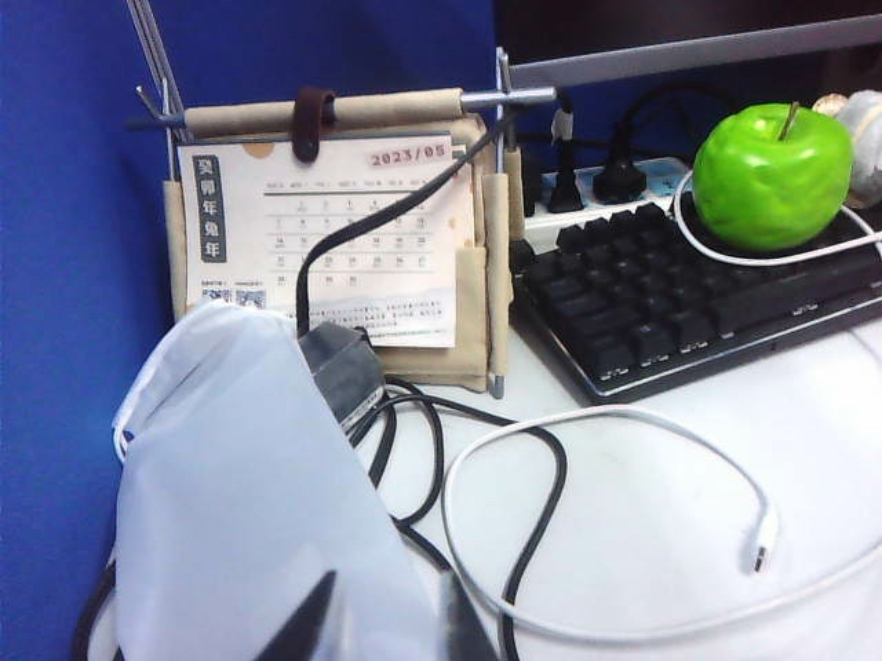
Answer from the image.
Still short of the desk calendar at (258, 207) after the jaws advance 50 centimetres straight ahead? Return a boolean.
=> false
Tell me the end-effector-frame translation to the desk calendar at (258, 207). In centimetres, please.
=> 10.2 centimetres to the left; 3.0 centimetres down; 27.6 centimetres forward
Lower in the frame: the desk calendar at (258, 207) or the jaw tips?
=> the jaw tips
